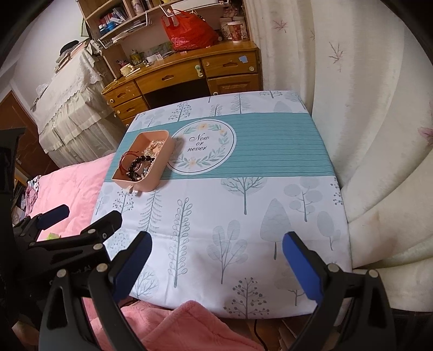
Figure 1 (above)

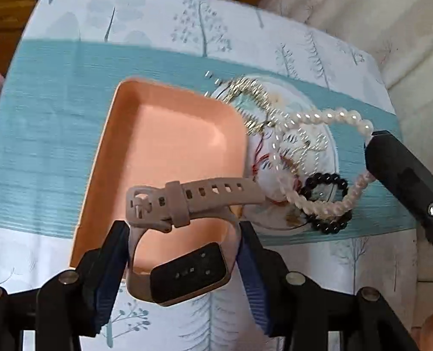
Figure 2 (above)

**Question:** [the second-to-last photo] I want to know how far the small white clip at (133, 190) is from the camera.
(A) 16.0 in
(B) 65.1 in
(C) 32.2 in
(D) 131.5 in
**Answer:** (A) 16.0 in

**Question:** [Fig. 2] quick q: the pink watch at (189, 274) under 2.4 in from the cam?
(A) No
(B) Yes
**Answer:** (A) No

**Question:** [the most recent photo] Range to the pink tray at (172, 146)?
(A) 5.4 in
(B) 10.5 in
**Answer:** (B) 10.5 in

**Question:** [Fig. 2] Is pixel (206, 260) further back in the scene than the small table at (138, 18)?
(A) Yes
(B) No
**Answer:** (B) No

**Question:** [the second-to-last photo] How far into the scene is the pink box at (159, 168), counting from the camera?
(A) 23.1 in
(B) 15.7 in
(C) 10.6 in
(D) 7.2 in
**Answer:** (B) 15.7 in

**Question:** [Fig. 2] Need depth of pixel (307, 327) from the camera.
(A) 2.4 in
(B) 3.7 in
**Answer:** (A) 2.4 in

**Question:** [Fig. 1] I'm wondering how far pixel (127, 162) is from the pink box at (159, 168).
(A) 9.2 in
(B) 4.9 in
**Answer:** (B) 4.9 in

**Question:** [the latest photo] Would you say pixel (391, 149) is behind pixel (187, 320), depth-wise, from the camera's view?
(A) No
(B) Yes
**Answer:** (A) No

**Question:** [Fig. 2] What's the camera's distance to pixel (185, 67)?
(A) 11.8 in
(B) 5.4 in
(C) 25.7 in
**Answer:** (A) 11.8 in

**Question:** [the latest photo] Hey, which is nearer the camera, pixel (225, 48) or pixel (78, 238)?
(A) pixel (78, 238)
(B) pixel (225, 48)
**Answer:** (A) pixel (78, 238)

